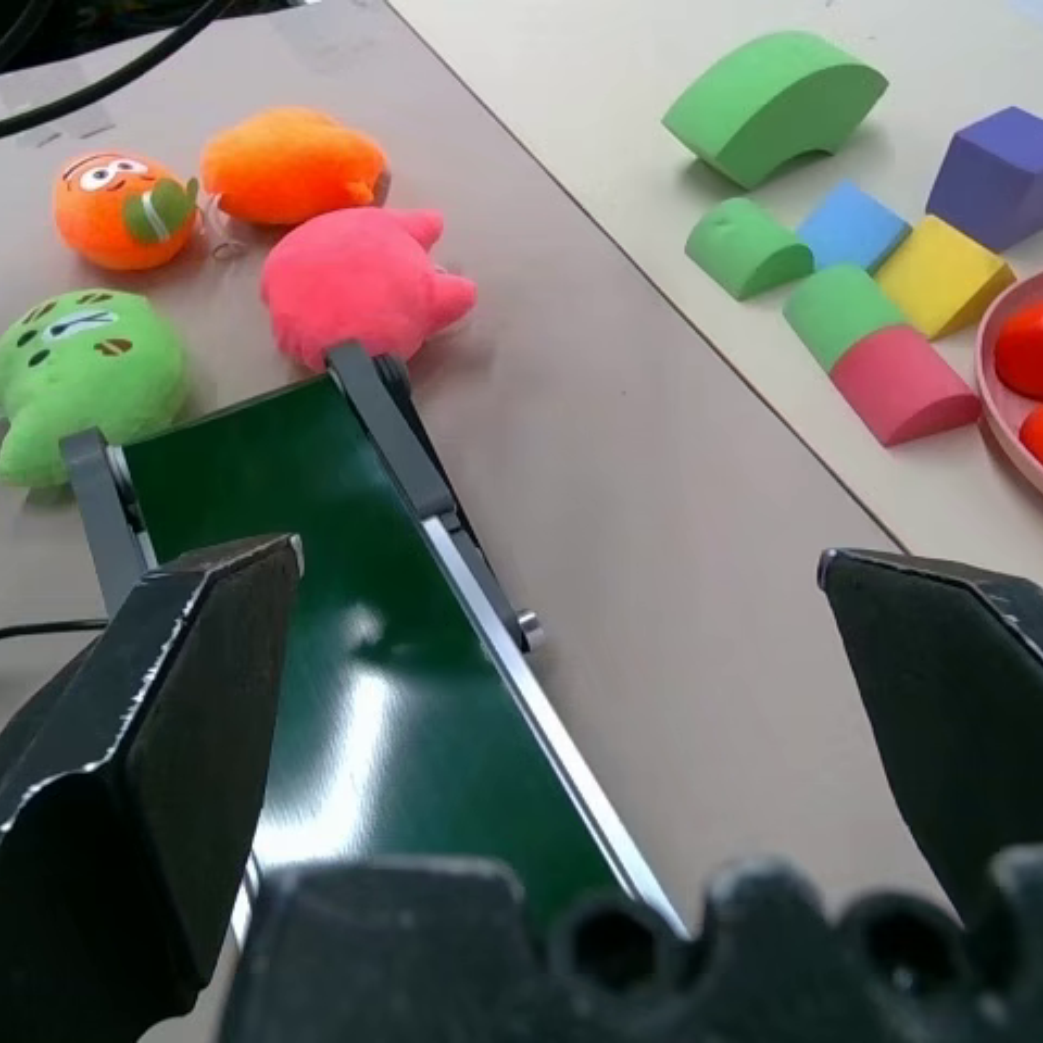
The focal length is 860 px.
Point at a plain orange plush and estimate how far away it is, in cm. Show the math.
Location: (292, 166)
Opposite edges: (202, 190), (376, 143)
Apparent span = sqrt((376 - 202)^2 + (190 - 143)^2) = 180 px
Physical span: about 10.0 cm
Depth = focal length * physical span / apparent span = 860 * 10.0 / 180 = 47.8 cm
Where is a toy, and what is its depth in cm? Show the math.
Location: (124, 207)
Opposite edges: (52, 196), (195, 232)
Apparent span = sqrt((195 - 52)^2 + (232 - 196)^2) = 147 px
Physical span: about 7.5 cm
Depth = focal length * physical span / apparent span = 860 * 7.5 / 147 = 43.9 cm
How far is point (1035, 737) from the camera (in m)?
0.066
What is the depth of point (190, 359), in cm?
41.5
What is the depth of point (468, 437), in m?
0.381
